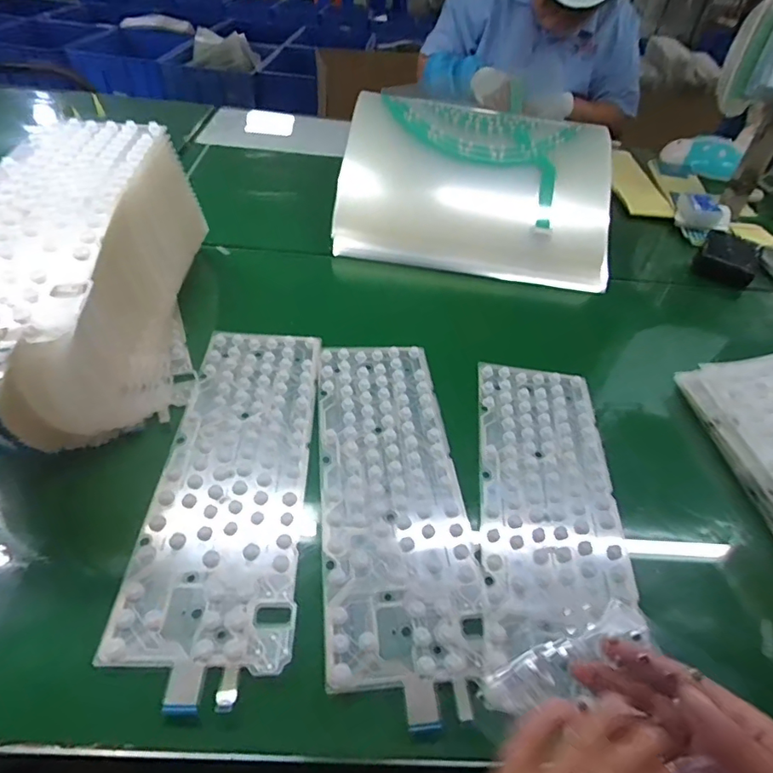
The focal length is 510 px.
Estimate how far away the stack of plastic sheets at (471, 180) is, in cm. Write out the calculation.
Edge pixels: (338, 173), (609, 213)
Actual size ≈ 39.7 cm
Size in the image = sqrt((609 - 338)^2 + (213 - 173)^2) = 274 px
Distance from the camera = focal length * actual size / size in the image = 510 * 39.7 / 274 = 73.9 cm
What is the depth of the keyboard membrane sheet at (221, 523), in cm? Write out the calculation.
Edge pixels: (309, 336), (170, 715)
Actual size ≈ 35.4 cm
Size in the image = sqrt((309 - 170)^2 + (715 - 336)^2) = 404 px
Distance from the camera = focal length * actual size / size in the image = 510 * 35.4 / 404 = 44.7 cm
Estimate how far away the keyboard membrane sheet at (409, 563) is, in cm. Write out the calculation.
Edge pixels: (404, 347), (412, 732)
Actual size ≈ 33.8 cm
Size in the image = sqrt((412 - 404)^2 + (732 - 347)^2) = 385 px
Distance from the camera = focal length * actual size / size in the image = 510 * 33.8 / 385 = 44.8 cm
